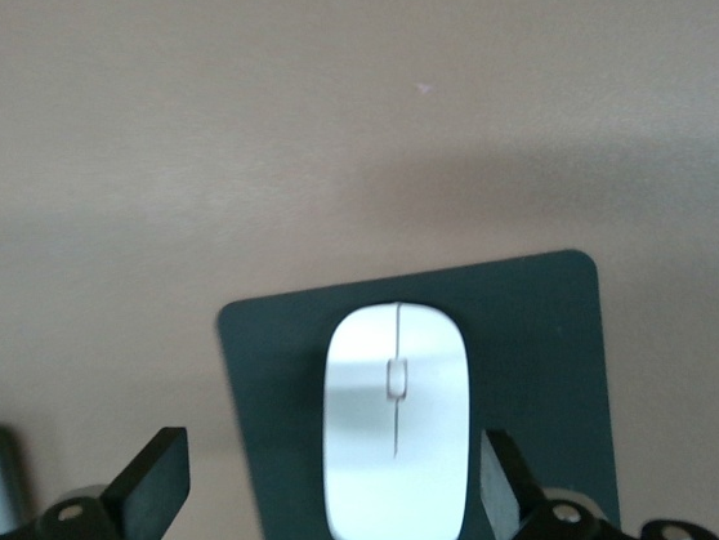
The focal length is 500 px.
shallower of point x=139, y=272 and point x=70, y=525: point x=70, y=525
depth of point x=193, y=324 (centimeters): 22.0
straight-line distance point x=43, y=96 to point x=70, y=525 (centimeters): 18.0
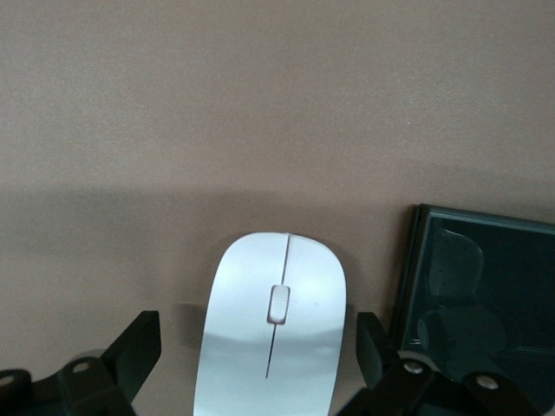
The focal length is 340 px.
depth of point x=44, y=392 (centimeters): 10.3
straight-line distance point x=161, y=394 to point x=107, y=224 (centimeters): 8.4
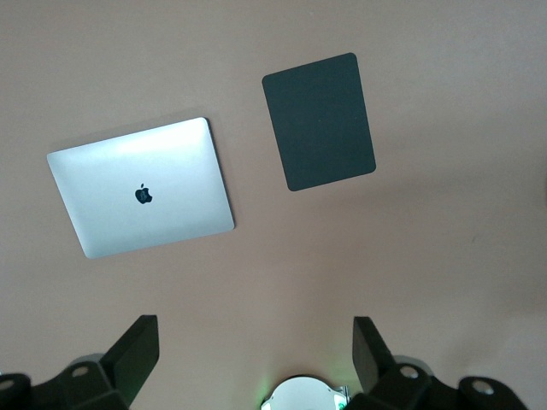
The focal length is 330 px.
depth of point x=33, y=64 (centimeters): 56.4
straight-line distance point x=140, y=48 to point x=166, y=273 (centimeters): 41.6
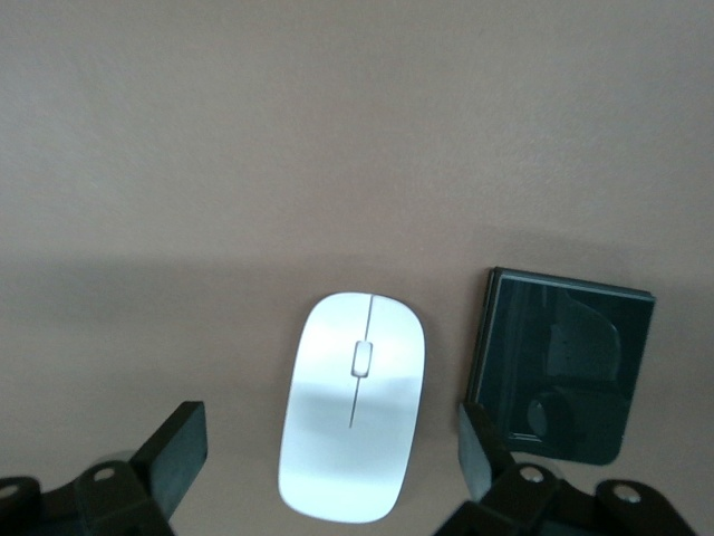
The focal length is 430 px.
depth of point x=359, y=26 (centimeters): 19.0
straight-line distance point x=80, y=503 to point x=359, y=26 (centimeters): 19.6
